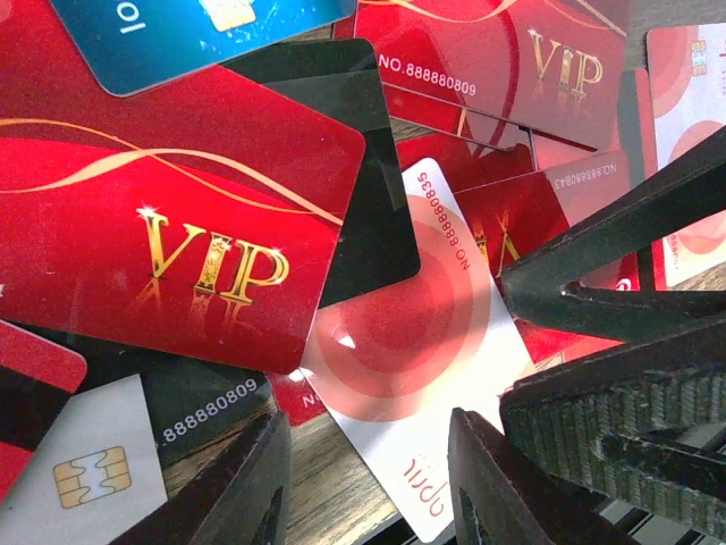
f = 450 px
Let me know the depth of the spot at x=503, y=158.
About 5 in.
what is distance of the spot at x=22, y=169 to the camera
About 3 in.
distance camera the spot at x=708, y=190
About 4 in.
